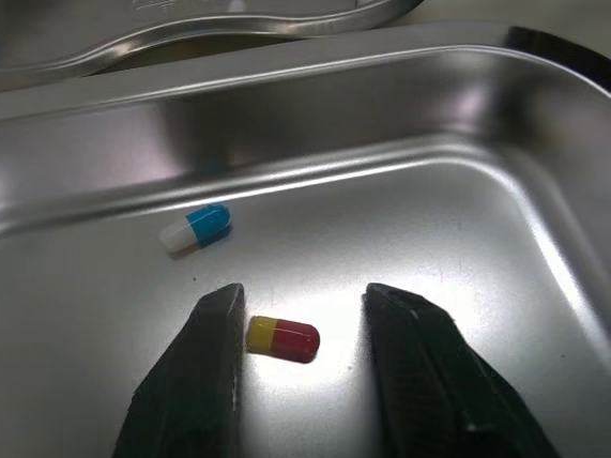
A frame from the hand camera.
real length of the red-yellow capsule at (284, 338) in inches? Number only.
0.7
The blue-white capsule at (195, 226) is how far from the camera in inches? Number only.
4.3
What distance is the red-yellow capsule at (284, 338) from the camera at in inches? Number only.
3.8
